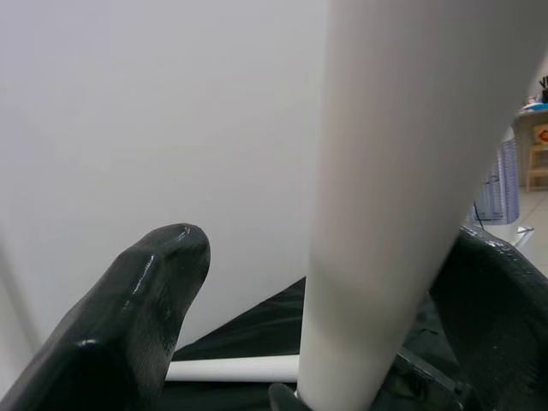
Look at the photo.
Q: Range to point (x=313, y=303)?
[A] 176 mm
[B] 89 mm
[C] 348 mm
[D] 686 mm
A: B
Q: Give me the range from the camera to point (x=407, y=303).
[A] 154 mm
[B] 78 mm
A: B
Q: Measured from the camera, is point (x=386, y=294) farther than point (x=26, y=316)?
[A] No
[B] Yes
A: A
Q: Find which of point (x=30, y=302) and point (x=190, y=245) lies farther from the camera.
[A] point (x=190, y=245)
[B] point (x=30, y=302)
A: B
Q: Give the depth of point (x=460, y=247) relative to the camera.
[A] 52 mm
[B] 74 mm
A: B
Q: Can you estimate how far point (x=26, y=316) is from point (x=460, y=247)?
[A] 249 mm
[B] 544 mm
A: B
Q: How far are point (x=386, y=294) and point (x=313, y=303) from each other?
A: 21 mm
